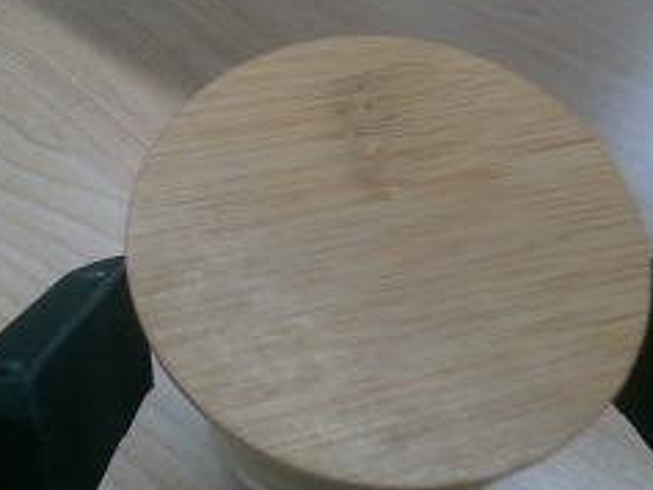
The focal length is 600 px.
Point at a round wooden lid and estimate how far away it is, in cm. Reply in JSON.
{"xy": [387, 251], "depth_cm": 6.5}
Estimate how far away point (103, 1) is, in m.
0.215
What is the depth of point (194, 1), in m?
0.216
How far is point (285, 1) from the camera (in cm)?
21.7
